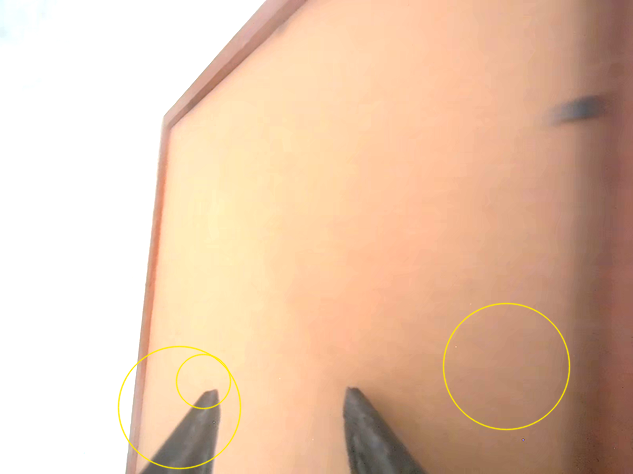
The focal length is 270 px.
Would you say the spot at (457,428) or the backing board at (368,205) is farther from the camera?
The backing board at (368,205).
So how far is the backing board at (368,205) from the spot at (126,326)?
Just about 11.0 in.
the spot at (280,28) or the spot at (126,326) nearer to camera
It's the spot at (280,28).
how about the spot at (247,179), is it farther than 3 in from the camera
yes
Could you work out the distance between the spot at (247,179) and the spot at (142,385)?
Just about 9.1 in.
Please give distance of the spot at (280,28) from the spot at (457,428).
It's about 7.2 in.
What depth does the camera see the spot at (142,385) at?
Its depth is about 9.4 in.
